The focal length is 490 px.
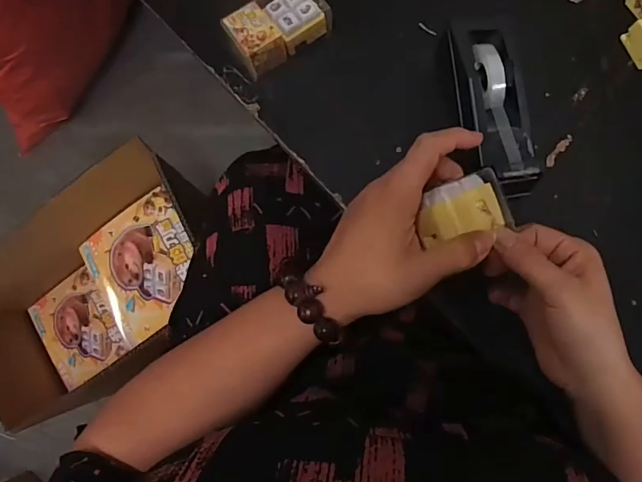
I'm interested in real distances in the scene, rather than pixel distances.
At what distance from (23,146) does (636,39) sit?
129.5cm

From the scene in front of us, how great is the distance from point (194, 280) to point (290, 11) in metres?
0.27

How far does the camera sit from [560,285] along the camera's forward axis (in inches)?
10.84

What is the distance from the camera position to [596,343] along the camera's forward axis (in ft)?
0.86

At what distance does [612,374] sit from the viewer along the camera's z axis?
260 mm

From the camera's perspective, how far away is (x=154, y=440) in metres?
0.29

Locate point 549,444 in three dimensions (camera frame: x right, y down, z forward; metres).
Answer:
(0.135, 0.123, 0.253)

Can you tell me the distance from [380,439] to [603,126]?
374 millimetres

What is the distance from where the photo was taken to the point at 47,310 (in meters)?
0.82

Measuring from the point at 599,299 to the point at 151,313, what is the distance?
2.036 feet

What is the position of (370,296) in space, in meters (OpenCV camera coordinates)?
(0.031, 0.034, 0.304)

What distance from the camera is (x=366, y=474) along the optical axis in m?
0.22

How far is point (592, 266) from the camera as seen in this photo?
28.4 centimetres

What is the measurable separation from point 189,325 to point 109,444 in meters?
0.17

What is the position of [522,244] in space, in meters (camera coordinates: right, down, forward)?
(0.127, 0.002, 0.292)

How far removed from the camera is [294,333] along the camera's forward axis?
322 mm

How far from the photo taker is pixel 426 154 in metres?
0.30
